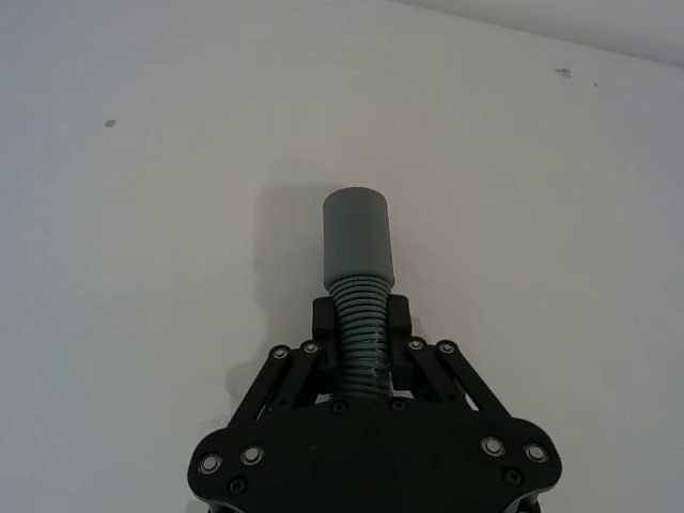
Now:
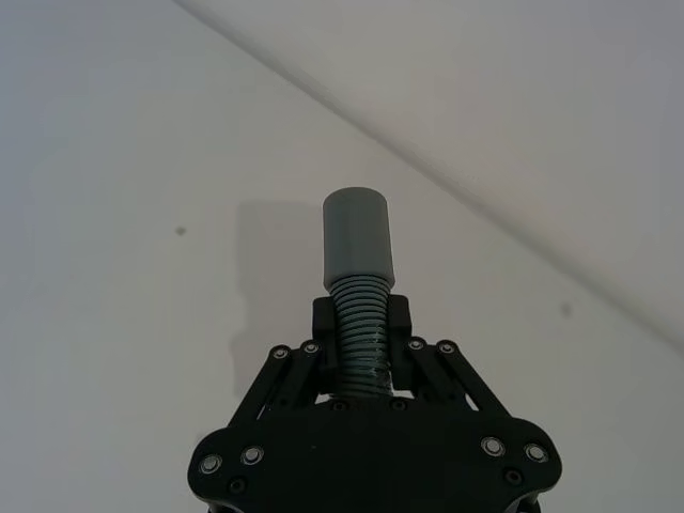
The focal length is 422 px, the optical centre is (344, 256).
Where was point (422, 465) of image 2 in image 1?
on the gripper
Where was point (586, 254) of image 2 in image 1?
out of view
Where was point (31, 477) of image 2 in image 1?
[20, 404]
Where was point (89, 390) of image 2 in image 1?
[52, 304]
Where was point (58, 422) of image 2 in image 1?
[29, 344]
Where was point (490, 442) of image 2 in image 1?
on the gripper
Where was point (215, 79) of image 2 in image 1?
out of view
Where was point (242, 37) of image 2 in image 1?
out of view
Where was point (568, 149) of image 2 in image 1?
out of view
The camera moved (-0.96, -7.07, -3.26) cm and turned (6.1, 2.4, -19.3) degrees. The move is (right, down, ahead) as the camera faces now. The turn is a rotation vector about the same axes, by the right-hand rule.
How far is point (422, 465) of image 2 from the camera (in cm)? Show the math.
In image 1: it moves with the camera, so can't triangulate
Depth by eye ≈ 9.7 cm
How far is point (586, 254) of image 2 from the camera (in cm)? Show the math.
In image 1: out of view, so can't triangulate
Depth by eye ≈ 26.3 cm
